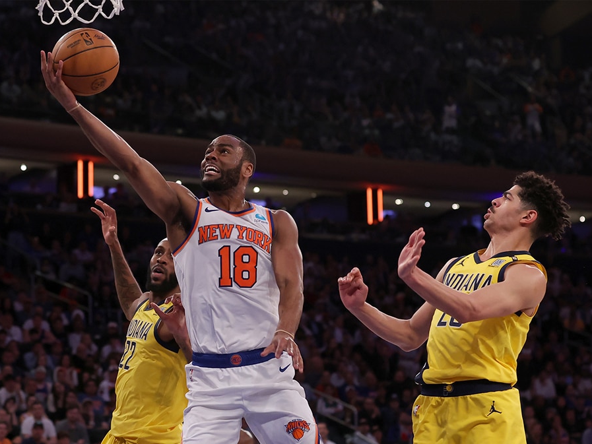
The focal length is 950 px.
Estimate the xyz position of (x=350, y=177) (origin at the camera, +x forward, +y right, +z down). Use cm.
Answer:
(2032, 117, -95)

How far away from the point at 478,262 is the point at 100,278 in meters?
11.9

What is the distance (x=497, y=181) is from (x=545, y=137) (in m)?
1.64

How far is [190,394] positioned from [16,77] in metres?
13.8

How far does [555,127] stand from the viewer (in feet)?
71.5

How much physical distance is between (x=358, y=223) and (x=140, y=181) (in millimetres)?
16512

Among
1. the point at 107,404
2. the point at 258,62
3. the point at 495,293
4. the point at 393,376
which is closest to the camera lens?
the point at 495,293

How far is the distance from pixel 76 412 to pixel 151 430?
5.55 meters

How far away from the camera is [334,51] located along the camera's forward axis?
22.8 meters

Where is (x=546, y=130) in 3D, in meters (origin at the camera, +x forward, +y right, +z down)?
(21.68, 5.69, -2.07)

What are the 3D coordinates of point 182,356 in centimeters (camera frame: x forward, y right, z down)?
(572, -69, 82)

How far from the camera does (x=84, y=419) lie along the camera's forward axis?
35.9 ft

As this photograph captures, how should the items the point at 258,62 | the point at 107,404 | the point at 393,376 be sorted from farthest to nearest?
the point at 258,62
the point at 393,376
the point at 107,404

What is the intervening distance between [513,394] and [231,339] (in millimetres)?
1352

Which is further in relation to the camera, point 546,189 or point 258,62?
point 258,62

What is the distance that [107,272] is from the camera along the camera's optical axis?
52.6ft

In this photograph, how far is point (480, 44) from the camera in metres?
25.2

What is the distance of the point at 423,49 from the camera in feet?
77.9

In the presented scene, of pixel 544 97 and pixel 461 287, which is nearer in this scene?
pixel 461 287

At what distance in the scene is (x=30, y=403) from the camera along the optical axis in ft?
35.4

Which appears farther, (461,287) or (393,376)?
(393,376)

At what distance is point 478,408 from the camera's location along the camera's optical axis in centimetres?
434

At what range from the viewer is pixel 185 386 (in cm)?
578
